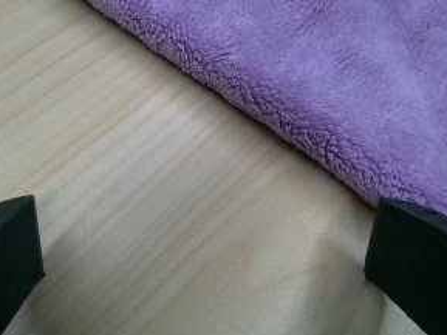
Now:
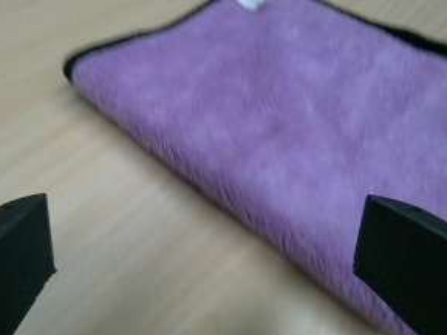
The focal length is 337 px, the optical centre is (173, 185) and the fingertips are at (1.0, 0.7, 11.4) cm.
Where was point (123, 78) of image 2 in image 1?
out of view
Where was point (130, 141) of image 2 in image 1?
[133, 43]
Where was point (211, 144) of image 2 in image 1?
[233, 36]
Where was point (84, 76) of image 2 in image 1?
out of view
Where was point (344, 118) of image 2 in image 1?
[405, 2]
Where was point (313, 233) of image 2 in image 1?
[367, 141]
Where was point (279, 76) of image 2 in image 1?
out of view
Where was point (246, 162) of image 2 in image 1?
[279, 56]
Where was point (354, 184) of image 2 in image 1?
[421, 80]
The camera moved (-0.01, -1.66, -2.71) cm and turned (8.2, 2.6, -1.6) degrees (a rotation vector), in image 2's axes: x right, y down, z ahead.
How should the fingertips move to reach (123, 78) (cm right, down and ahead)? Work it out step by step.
Match in image 1: out of view, so can't triangulate
Depth ≈ 17.7 cm
Right of the camera = (x - centre x) * depth / focal length = (123 - 173) * 17.7 / 337 = -2.6 cm
Down from the camera = (y - centre y) * depth / focal length = (78 - 185) * 17.7 / 337 = -5.6 cm
From the fingertips = (right, down, depth) - fingertips = (-2.6, -5.6, 17.7) - (1.0, 0.7, 11.4) = (-3.6, -6.3, 6.3) cm
Would closing now pinch that exact spot? no
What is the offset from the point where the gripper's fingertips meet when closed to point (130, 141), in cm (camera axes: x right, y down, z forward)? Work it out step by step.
Match in image 1: (133, 43)
Lens distortion: small
Corrected for the turn = (133, 43) rotated by (-8.2, -2.6, 1.6) degrees = (123, 95)
Shift in y = 95 - 141 = -46 px
Pixels from centre = 95 - 185 = -90 px
Depth = (focal length * move down - pixels from centre * move ahead) / shift = (337 * (-1.66) - (-90) * (-2.71)) / (-46) = (-559.42 - 243.9) / (-46) = -803.32 / (-46) = 17.5 cm
Right of the camera = (x - centre x) * depth / focal length = (130 - 173) * 17.5 / 337 = -2.2 cm
Down from the camera = (y - centre y) * depth / focal length = (141 - 185) * 17.5 / 337 = -2.3 cm
From the fingertips = (right, down, depth) - fingertips = (-2.2, -2.3, 17.5) - (1.0, 0.7, 11.4) = (-3.2, -3.0, 6.1) cm
Would closing now pinch that exact spot? no
